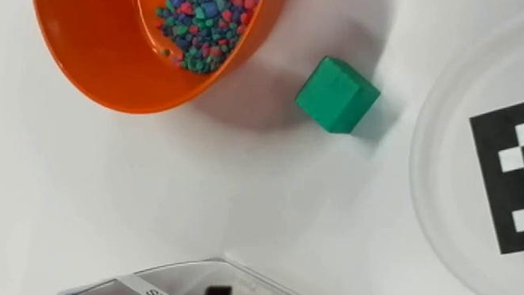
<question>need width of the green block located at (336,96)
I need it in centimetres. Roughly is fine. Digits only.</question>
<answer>4</answer>
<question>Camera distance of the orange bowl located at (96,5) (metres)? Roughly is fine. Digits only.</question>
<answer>0.38</answer>
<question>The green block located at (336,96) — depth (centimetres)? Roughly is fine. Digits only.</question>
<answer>31</answer>
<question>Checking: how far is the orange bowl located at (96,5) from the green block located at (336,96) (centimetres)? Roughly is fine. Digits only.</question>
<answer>18</answer>
